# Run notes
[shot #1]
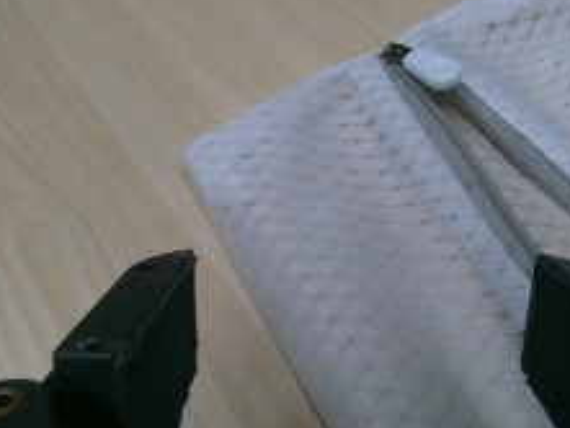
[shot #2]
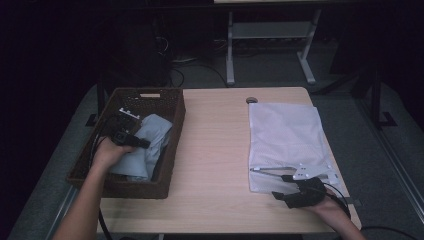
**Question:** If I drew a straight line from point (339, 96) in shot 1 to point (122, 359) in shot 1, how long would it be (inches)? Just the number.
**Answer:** 4.8

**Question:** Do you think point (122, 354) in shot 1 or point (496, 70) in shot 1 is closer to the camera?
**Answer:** point (122, 354) in shot 1

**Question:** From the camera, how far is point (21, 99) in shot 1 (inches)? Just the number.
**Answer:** 7.4

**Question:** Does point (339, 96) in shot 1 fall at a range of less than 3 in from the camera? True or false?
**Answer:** False.

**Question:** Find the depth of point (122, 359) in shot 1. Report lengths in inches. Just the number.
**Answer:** 2.5

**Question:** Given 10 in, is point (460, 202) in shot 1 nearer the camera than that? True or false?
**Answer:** True.

